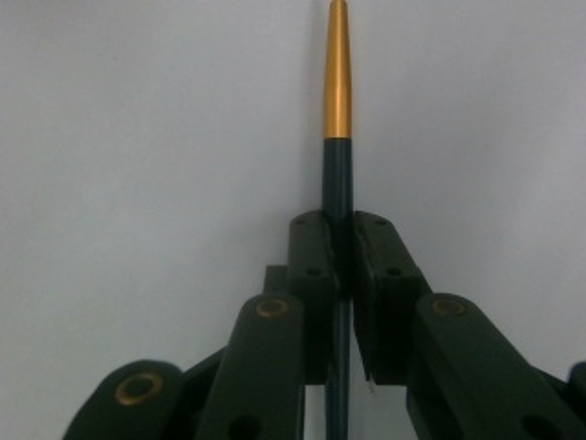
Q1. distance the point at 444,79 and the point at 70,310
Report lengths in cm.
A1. approx 12.0 centimeters

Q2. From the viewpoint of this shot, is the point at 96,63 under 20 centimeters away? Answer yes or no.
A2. yes

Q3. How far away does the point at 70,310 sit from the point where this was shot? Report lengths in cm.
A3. Roughly 10.5 centimeters from the viewpoint.

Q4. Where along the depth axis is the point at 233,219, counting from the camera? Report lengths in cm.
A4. Approximately 10.8 centimeters.

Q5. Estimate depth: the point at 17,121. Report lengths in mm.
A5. Estimated at 102 millimeters.

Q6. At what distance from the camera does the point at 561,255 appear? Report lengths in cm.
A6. I'd estimate 11.7 centimeters.

